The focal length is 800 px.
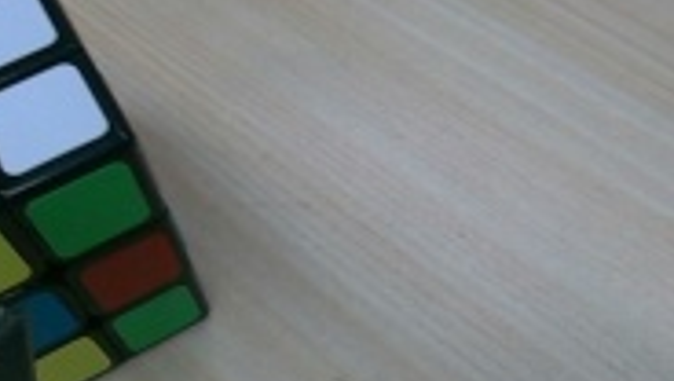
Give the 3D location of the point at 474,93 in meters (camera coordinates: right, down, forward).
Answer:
(0.030, -0.021, 0.177)

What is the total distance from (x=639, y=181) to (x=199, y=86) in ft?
0.32

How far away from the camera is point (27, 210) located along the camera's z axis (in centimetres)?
10.3

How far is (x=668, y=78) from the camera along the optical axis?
0.18 meters

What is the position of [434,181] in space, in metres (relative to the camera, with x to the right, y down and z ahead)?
(0.020, -0.002, 0.165)

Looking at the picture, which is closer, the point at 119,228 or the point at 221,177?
the point at 119,228

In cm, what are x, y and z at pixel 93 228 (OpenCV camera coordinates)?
(-3.4, 0.6, 11.2)

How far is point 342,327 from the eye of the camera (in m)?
0.15

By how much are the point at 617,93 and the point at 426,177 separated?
47 mm

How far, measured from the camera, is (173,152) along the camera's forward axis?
0.569ft

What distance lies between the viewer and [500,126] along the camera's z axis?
6.76 inches

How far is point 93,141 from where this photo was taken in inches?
4.09

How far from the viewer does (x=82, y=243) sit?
0.11m

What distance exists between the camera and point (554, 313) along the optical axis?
148 mm

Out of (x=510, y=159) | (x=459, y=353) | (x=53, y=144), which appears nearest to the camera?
(x=53, y=144)

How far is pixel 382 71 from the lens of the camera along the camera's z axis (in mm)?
182

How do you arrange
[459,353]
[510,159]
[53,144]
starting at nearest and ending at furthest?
[53,144] → [459,353] → [510,159]

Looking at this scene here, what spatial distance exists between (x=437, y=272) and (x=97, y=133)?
74 millimetres

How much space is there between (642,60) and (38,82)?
0.423ft

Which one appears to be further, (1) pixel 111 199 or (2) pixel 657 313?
(2) pixel 657 313

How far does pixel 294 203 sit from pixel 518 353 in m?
0.05

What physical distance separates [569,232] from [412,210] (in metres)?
0.03

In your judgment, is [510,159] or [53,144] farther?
[510,159]
